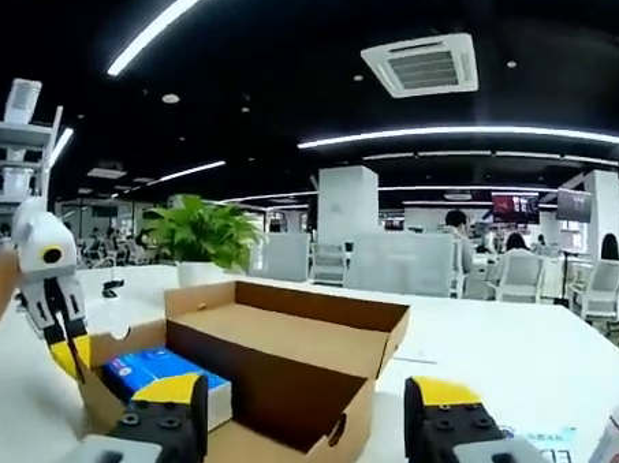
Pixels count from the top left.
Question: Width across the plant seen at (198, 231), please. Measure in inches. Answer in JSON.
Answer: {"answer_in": 7.2}

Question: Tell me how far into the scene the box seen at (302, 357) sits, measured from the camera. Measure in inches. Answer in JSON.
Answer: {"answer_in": 10.6}

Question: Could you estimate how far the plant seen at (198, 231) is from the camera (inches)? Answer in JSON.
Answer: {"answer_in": 32.4}

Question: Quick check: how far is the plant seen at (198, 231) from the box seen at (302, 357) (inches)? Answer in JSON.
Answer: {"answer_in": 25.5}

